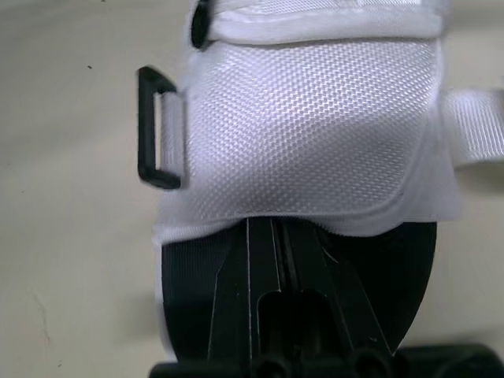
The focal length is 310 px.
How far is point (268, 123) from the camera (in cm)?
8.1
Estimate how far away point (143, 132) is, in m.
0.076
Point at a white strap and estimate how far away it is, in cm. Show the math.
Location: (473, 110)
Edge pixels: (473, 90), (473, 162)
Apparent size = 162 - 90 = 72 px
Physical size ≈ 2.5 cm
Depth = focal length × physical size / apparent size = 310 × 2.5 / 72 = 10.8 cm
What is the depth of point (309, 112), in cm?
8.1
